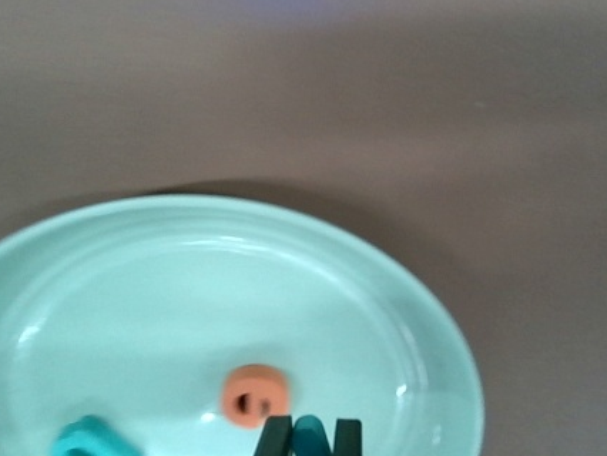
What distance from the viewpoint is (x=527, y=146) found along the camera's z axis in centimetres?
17.6

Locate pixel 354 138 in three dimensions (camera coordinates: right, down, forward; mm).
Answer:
(16, -28, 176)

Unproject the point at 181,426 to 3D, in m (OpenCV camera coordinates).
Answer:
(-0.048, 0.079, 0.219)

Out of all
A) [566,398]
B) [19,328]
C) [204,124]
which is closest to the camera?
[204,124]

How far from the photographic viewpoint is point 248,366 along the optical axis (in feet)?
0.679

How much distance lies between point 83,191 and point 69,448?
10.3cm

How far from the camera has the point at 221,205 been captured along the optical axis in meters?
0.165

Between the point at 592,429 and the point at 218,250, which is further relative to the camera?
the point at 592,429

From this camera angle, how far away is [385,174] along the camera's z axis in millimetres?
181

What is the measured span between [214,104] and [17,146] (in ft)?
0.204

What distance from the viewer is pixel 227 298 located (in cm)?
19.5

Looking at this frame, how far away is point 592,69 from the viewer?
16.6cm

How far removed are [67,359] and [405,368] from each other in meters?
0.124

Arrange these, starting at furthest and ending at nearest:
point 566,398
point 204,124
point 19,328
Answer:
1. point 566,398
2. point 19,328
3. point 204,124

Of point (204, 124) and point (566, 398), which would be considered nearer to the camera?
point (204, 124)

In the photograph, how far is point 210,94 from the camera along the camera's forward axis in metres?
0.171

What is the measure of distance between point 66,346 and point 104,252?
0.142 feet

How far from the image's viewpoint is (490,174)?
18.0cm

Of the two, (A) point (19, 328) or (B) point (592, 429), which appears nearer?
(A) point (19, 328)

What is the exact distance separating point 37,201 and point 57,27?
0.181ft

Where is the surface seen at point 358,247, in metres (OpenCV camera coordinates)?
(0.017, 0.006, 0.170)

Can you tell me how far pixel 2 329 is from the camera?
0.196m

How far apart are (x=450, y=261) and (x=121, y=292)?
4.53 inches
